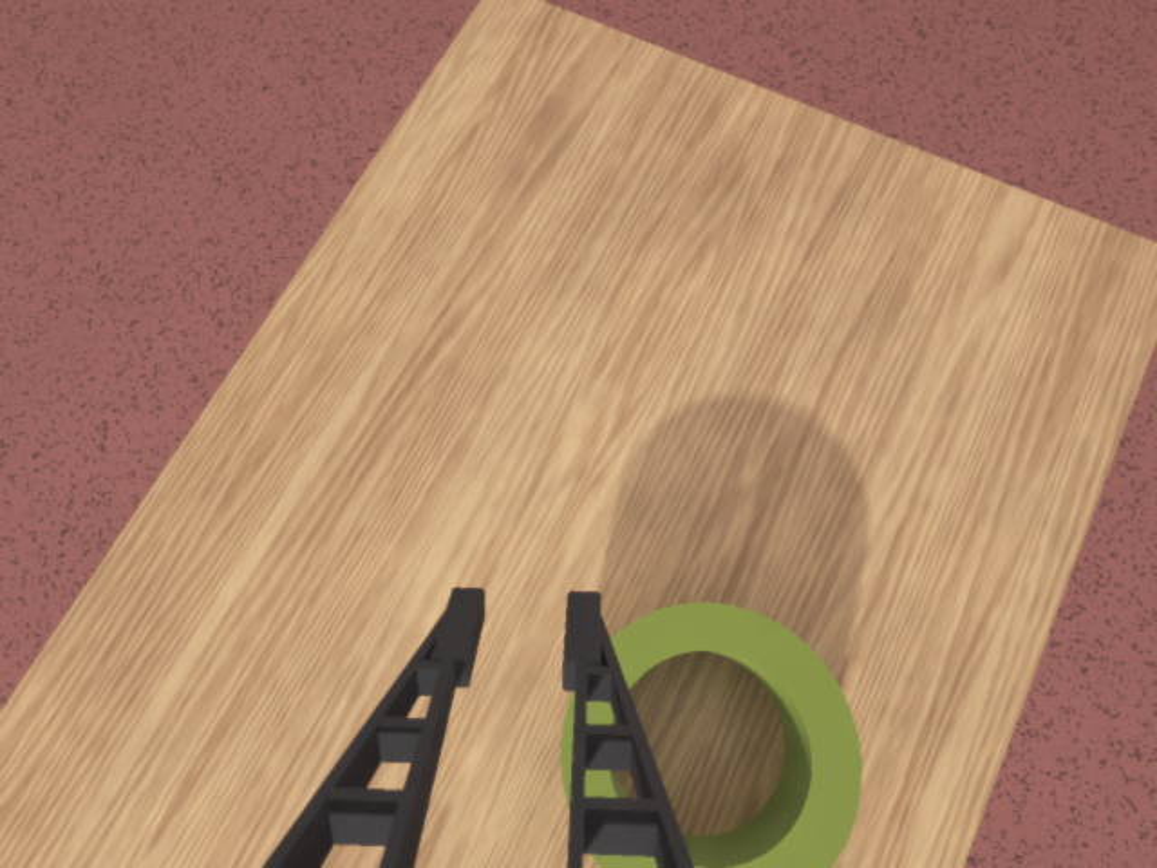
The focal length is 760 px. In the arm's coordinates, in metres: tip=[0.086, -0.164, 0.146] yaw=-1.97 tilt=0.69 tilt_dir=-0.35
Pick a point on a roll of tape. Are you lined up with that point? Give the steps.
Roll of tape: pixel (808, 724)
Spot straight below the gripper: (576, 626)
Error right in the picture ≈ 0.091 m
Error up in the picture ≈ -0.034 m
Picture right, in the arm's axes = (cos(yaw), sin(yaw)) = (cos(-1.97), sin(-1.97)) = (-0.389, -0.921)
Picture up, in the arm's axes = (-sin(yaw), cos(yaw)) = (0.921, -0.389)
Move = error right × picture right + error up × picture up = 0.091 × (-0.389, -0.921) + (-0.034) × (0.921, -0.389) = (-0.067, -0.071) m
Target = tip + move = (0.086, -0.164) + (-0.067, -0.071) = (0.019, -0.235) m
Distance to move = √((-0.067)² + (-0.071)²) = 0.098 m
Lined up (within 0.02 m)? 0.098 ≥ 0.02, so no
